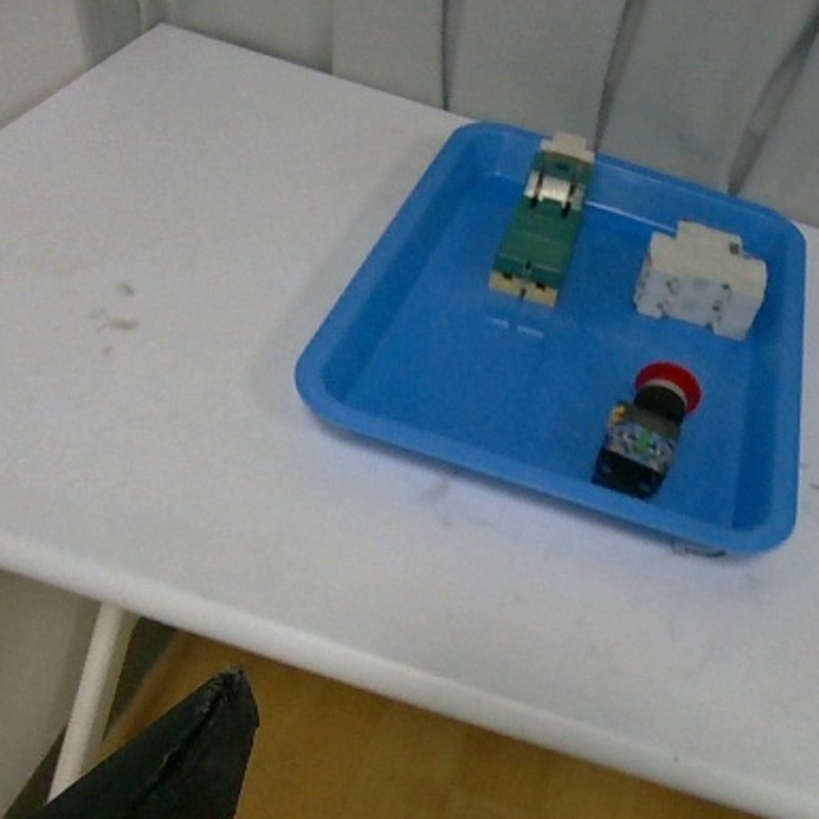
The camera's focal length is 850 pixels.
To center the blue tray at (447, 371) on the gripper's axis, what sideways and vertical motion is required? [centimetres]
To line the gripper up with the blue tray at (447, 371) in its own frame, it should move 4.2 cm to the left and 10.8 cm down.

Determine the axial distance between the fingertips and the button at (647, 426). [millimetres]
About 322 mm along the axis.

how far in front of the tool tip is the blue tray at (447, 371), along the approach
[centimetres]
The blue tray at (447, 371): 37.8 cm.

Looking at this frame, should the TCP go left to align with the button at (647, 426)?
no

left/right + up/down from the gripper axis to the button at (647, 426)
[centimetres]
The alignment correction needed for the button at (647, 426) in gripper coordinates is 6.4 cm to the right and 11.7 cm down.

